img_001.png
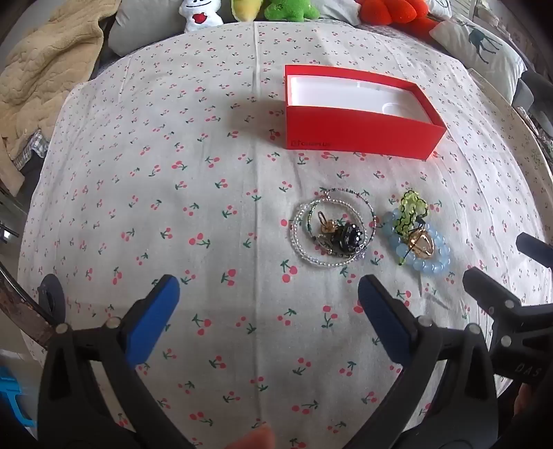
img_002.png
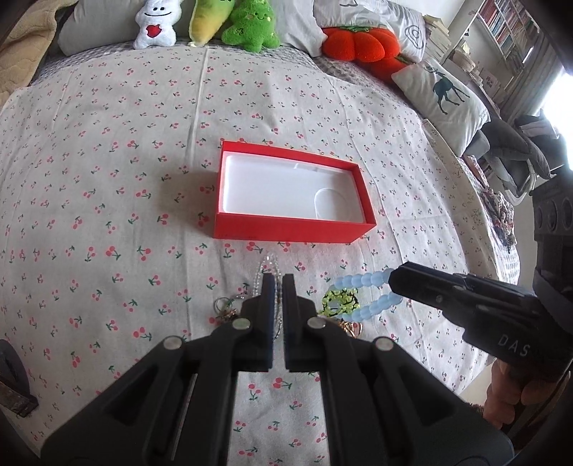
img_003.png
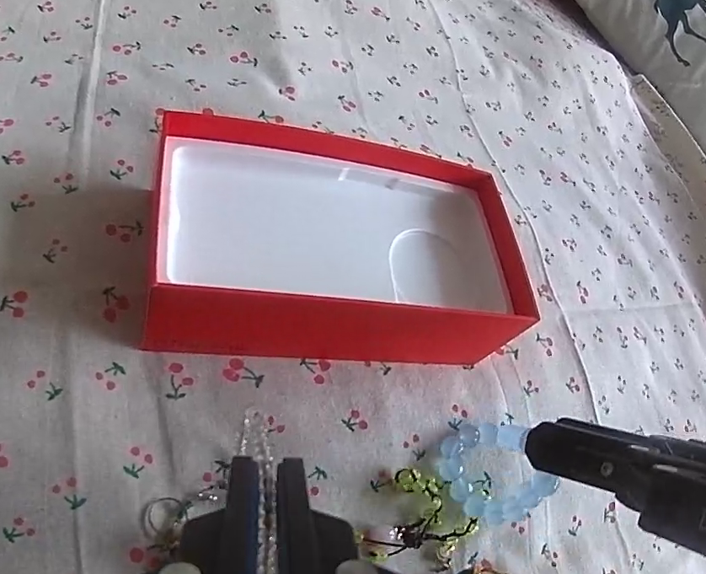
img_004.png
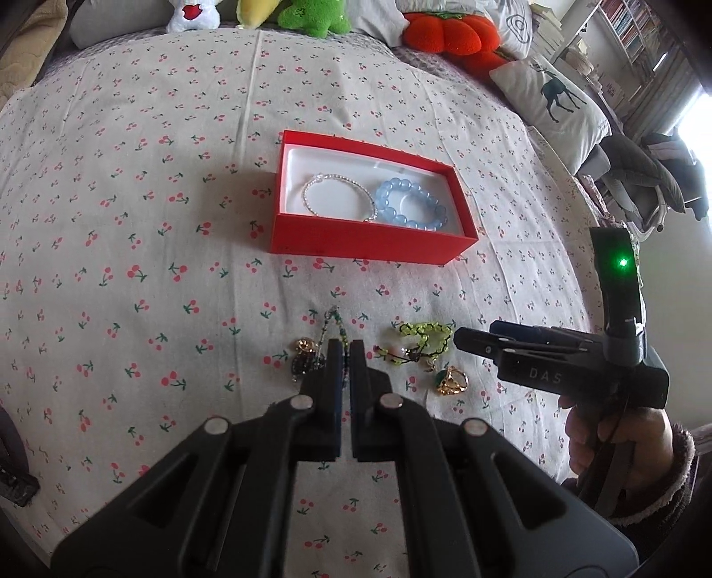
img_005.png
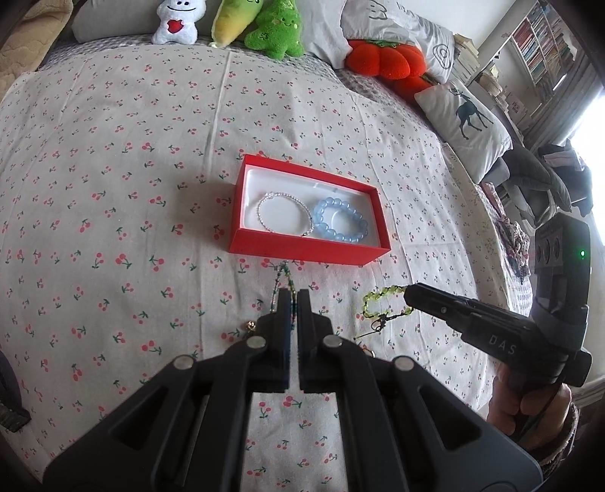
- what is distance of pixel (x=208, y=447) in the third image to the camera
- Estimated at 200 millimeters.
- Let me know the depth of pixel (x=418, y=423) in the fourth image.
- It's roughly 68 millimeters from the lens.
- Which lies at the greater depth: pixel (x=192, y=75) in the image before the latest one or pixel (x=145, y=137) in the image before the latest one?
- Pixel (x=192, y=75) in the image before the latest one is the more distant one.
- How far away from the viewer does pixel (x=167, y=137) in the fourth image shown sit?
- Estimated at 217 millimeters.
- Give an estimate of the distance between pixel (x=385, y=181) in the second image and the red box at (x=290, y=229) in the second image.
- 252 millimeters or so.
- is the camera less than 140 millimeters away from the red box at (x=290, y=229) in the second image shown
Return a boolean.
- False
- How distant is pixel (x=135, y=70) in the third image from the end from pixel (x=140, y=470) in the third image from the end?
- Around 238 millimeters, point to point.
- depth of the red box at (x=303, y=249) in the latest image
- The red box at (x=303, y=249) in the latest image sits about 242 millimeters away.
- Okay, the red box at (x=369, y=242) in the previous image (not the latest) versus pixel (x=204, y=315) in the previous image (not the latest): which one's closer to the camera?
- Should be pixel (x=204, y=315) in the previous image (not the latest).
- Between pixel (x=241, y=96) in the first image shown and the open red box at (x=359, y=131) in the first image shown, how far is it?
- The distance is about 163 millimeters.
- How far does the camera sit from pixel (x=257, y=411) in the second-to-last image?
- It's 165 millimeters away.
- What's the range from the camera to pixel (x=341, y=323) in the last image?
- Maybe 253 millimeters.
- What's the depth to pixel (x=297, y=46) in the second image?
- Approximately 573 millimeters.
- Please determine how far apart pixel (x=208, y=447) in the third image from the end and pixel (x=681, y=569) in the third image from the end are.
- That's roughly 332 millimeters.
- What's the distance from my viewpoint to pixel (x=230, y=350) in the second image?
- 65 millimeters from the camera.
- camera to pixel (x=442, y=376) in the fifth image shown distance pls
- Its depth is about 263 millimeters.
